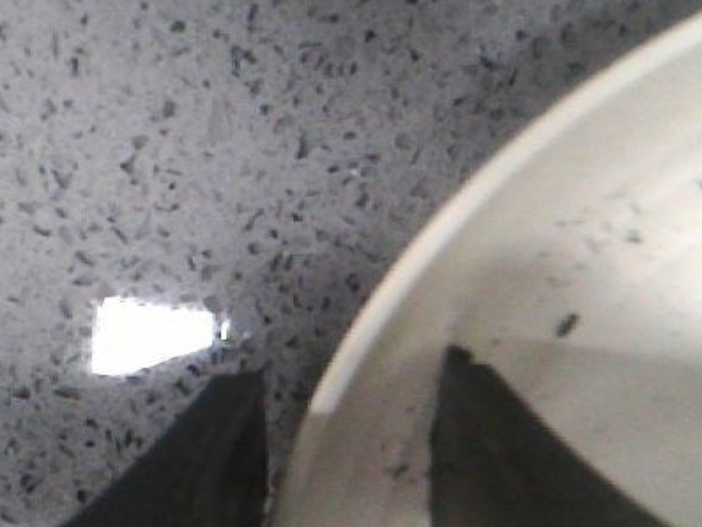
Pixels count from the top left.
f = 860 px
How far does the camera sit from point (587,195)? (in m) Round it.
0.12
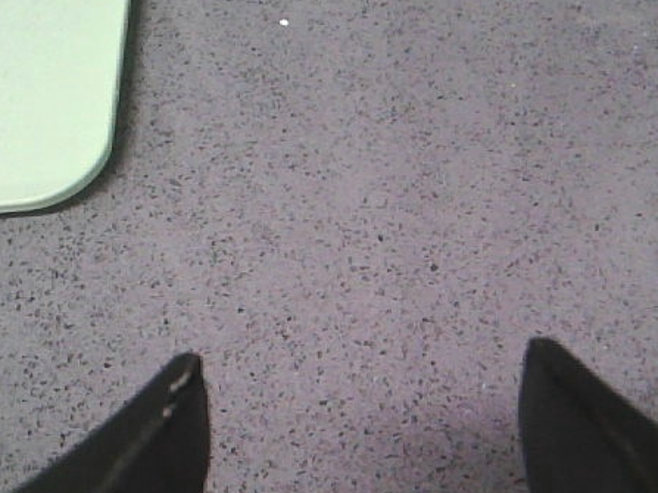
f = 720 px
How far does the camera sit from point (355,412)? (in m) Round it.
0.28
